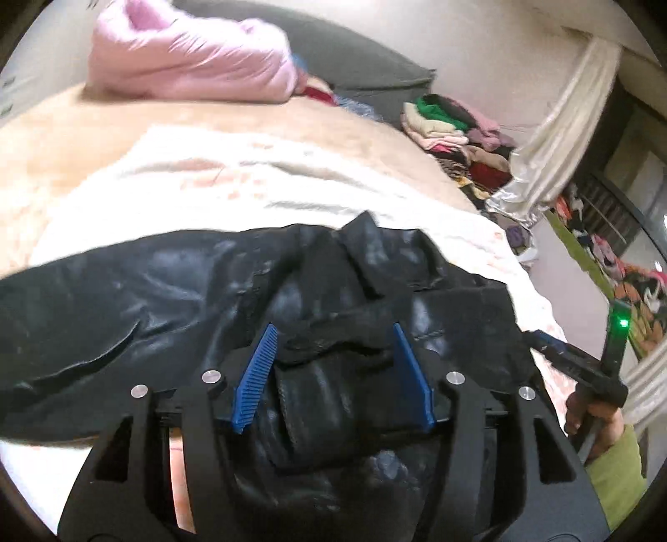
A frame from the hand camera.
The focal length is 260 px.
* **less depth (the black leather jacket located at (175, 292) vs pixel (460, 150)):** the black leather jacket located at (175, 292)
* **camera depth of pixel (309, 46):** 1.28 meters
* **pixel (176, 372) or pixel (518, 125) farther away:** pixel (518, 125)
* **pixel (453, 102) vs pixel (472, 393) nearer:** pixel (472, 393)
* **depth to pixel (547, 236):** 1.39 meters
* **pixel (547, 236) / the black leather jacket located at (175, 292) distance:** 2.12 meters
